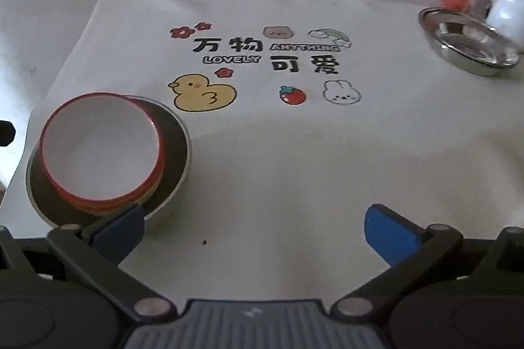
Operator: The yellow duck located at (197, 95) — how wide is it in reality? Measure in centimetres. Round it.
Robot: 6 centimetres.
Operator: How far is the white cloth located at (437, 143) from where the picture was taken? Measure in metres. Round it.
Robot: 0.31 metres.
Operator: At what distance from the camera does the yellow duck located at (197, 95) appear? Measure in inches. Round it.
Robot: 14 inches.
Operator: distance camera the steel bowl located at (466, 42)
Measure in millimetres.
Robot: 447 millimetres.
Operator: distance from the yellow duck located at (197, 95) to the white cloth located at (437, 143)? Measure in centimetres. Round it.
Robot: 25 centimetres.
